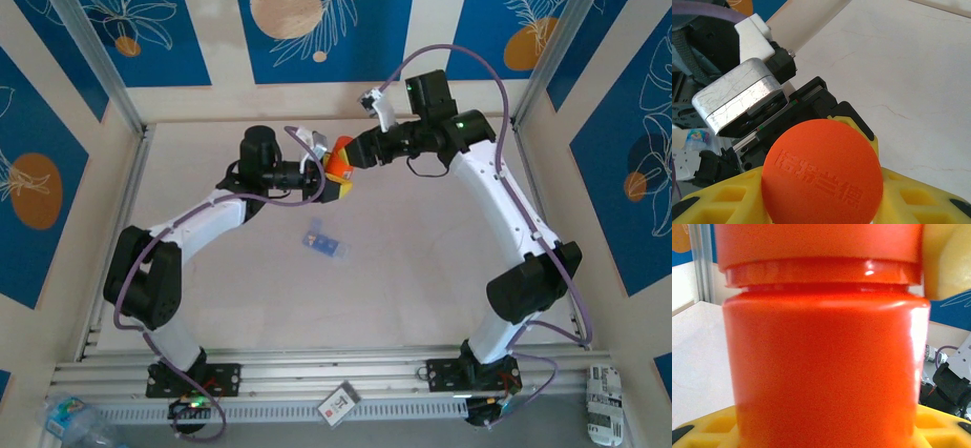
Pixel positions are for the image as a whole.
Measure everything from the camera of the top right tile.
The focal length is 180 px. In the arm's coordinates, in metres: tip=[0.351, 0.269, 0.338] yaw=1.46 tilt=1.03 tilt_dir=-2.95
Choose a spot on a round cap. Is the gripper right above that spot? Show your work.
Round cap: pixel (821, 177)
Going straight down, the gripper lands at: (823, 177)
Gap right in the image ≈ 0.009 m
Gap up in the image ≈ -0.004 m
Image right, in the arm's axes = (cos(yaw), sin(yaw)) = (cos(1.46), sin(1.46)) = (0.111, 0.994)
Image up, in the arm's axes = (-sin(yaw), cos(yaw)) = (-0.994, 0.111)
Move = gap right * image right + gap up * image up = 0.009 * (0.111, 0.994) + (-0.004) * (-0.994, 0.111) = (0.005, 0.009) m
Goal = tip + move = (0.351, 0.269) + (0.005, 0.009) = (0.356, 0.278) m
Length of the move = sqrt(0.005^2 + 0.009^2) = 0.010 m
Lined up (within 0.02 m)? 0.010 < 0.02, so yes
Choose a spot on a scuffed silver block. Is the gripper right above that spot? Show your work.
Scuffed silver block: pixel (741, 100)
Going straight down, the gripper lands at: (823, 177)
Gap right in the image ≈ -0.027 m
Gap up in the image ≈ 0.032 m
Image right, in the arm's axes = (cos(yaw), sin(yaw)) = (cos(1.46), sin(1.46)) = (0.111, 0.994)
Image up, in the arm's axes = (-sin(yaw), cos(yaw)) = (-0.994, 0.111)
Move = gap right * image right + gap up * image up = -0.027 * (0.111, 0.994) + 0.032 * (-0.994, 0.111) = (-0.035, -0.023) m
Goal = tip + move = (0.351, 0.269) + (-0.035, -0.023) = (0.316, 0.246) m
Length of the move = sqrt((-0.035)^2 + (-0.023)^2) = 0.042 m
Lined up (within 0.02 m)? 0.042 >= 0.02, so no
